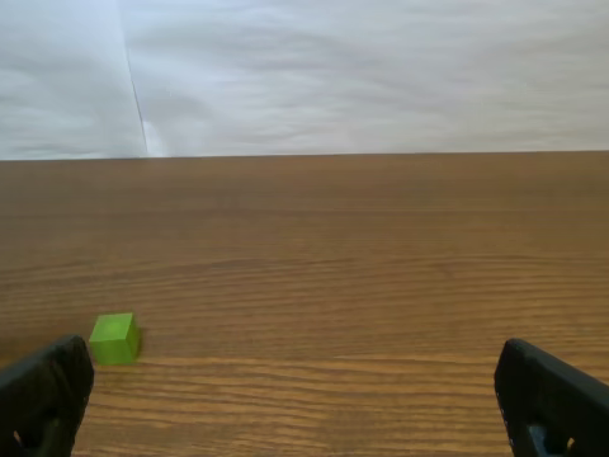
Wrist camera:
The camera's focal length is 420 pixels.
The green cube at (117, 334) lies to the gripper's left.
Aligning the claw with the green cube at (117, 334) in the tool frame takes 128 mm to the left and 132 mm down.
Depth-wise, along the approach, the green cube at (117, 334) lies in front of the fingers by 152 mm.
